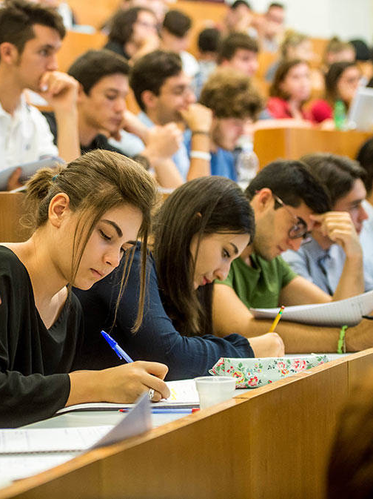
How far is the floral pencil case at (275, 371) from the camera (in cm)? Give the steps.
Edges: (211, 368), (326, 362)
Actual span across the view ≈ 25.7 cm
Apparent span = √((326 - 211)² + (368 - 362)²) = 115 px
Focal length ≈ 810 px
Distance = focal length × actual span / apparent span = 810 × 25.7 / 115 = 181.0 cm
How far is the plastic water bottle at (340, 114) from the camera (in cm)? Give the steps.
Edges: (339, 99), (339, 129)
Actual span across the view ≈ 18.9 cm
Apparent span = 129 - 99 = 30 px
Distance = focal length × actual span / apparent span = 810 × 18.9 / 30 = 510.3 cm
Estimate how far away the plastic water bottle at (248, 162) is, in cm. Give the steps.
Edges: (244, 141), (244, 189)
Actual span across the view ≈ 23.2 cm
Apparent span = 189 - 141 = 48 px
Distance = focal length × actual span / apparent span = 810 × 23.2 / 48 = 391.5 cm
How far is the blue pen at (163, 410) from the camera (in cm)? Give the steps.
Edges: (118, 410), (197, 410)
Actual span across the view ≈ 15.2 cm
Apparent span = 197 - 118 = 79 px
Distance = focal length × actual span / apparent span = 810 × 15.2 / 79 = 155.8 cm
